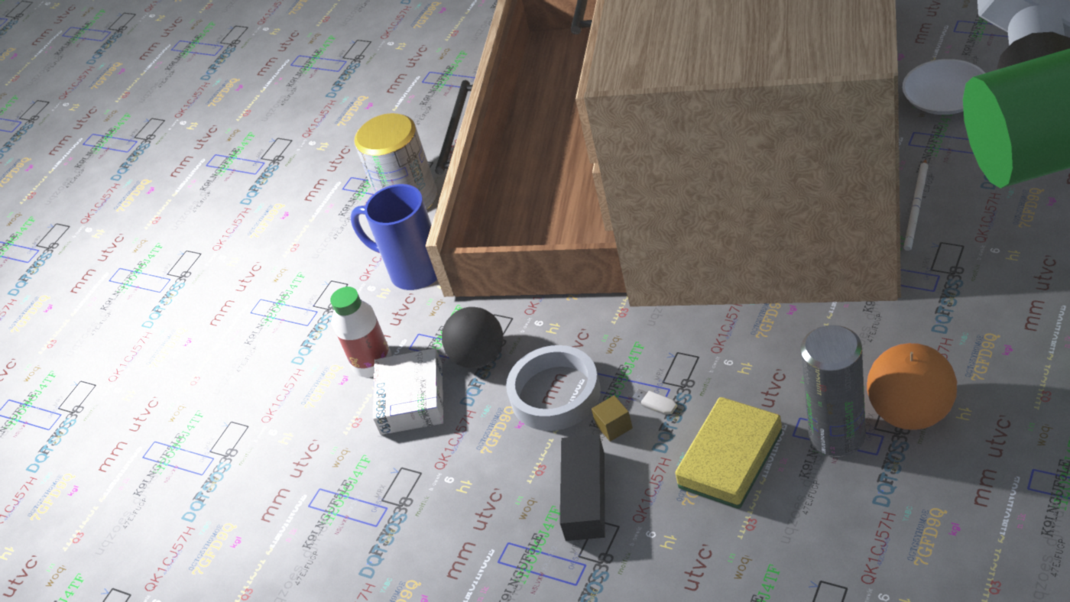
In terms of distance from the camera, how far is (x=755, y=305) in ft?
4.72

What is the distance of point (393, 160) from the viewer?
157.9 cm

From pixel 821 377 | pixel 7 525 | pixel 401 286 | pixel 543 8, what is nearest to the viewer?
pixel 821 377

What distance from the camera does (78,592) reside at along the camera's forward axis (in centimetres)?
135.5

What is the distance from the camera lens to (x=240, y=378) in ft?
4.98

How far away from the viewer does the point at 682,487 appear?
4.238 ft

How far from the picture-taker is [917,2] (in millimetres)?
1739

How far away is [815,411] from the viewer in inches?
49.05

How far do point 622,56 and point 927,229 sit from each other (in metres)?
0.41

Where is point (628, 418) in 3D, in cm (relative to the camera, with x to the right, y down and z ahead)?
(9.2, 11.6, 134.5)

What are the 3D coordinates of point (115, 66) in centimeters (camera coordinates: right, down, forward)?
(-62.0, -34.8, 201.9)

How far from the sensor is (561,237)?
5.097ft

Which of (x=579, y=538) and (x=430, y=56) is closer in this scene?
(x=579, y=538)

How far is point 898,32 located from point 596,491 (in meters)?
0.78

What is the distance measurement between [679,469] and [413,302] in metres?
0.41

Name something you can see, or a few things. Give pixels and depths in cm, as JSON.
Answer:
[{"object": "mug", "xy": [400, 235], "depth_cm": 149.8}, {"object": "USB stick", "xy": [655, 402], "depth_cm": 136.6}]

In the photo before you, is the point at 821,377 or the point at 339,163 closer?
the point at 821,377

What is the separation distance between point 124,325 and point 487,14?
671 millimetres
